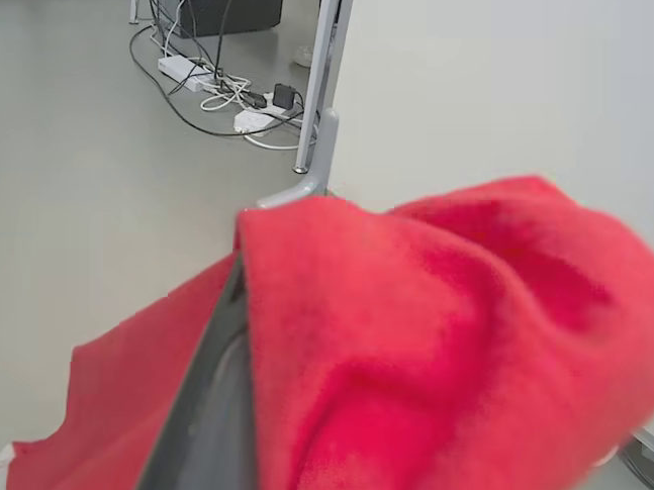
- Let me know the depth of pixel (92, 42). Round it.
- 1.7 m.
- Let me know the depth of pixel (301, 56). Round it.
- 2.0 m.
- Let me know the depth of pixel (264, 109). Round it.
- 1.4 m.
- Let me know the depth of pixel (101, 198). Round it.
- 1.0 m.
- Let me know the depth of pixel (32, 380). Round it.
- 0.7 m.
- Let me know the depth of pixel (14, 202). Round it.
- 0.9 m.
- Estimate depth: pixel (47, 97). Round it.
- 1.3 m.
